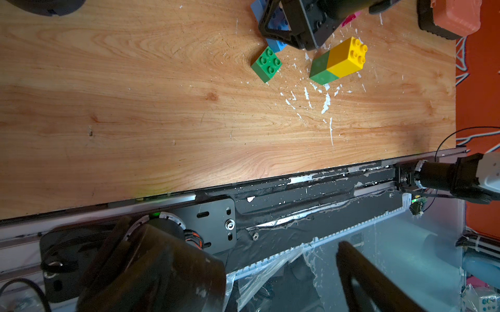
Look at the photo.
Operator: Would moving the green brick at column 266, row 66 a bit to the right, as the camera sees it, bring it sideways closer to the yellow brick at column 346, row 59?
Robot: yes
Operator: When the gripper slides sideways to push the yellow brick at column 346, row 59, which side of the gripper trails, right or left, from the camera's view?
Robot: left
